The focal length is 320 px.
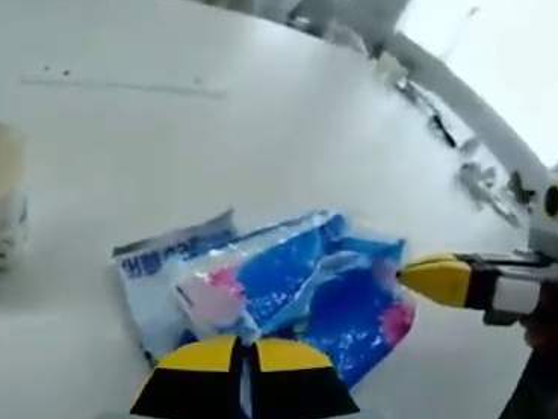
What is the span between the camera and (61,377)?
0.142m

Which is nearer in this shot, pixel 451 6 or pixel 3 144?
pixel 3 144

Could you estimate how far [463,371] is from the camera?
0.305 meters

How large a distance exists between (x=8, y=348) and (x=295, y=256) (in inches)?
7.51

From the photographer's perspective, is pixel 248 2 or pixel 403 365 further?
pixel 248 2

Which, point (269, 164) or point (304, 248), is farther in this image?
point (269, 164)

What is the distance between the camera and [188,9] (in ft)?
2.359

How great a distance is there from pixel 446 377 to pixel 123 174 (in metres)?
0.401

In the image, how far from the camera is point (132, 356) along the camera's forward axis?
17.7 cm

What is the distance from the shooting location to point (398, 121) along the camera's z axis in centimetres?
79.7

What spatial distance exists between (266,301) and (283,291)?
0.013 meters

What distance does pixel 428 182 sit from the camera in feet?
2.000

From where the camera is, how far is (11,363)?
128 millimetres

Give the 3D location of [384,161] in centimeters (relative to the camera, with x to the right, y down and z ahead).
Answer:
(19.5, -8.6, 56.3)

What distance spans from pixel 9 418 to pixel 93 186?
0.202 meters

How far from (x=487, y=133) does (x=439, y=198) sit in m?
1.826

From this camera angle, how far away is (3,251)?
15.1cm

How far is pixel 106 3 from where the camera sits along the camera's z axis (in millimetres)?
555

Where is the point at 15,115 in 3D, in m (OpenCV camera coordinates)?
(-0.277, -0.101, 0.246)

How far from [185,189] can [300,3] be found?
2.682 m

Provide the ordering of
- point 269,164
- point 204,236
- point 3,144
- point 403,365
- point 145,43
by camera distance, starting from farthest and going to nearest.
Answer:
point 145,43 > point 269,164 > point 403,365 > point 204,236 > point 3,144

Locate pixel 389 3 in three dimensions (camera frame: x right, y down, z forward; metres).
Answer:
(1.044, -1.778, 2.299)

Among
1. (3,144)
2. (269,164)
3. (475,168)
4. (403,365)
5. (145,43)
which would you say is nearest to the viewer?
(3,144)
